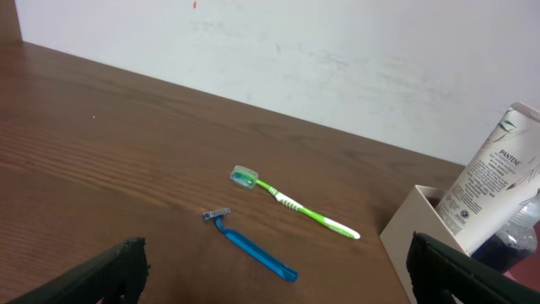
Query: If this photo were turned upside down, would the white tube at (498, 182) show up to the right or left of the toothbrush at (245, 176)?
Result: left
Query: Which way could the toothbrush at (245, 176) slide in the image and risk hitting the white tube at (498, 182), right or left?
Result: right
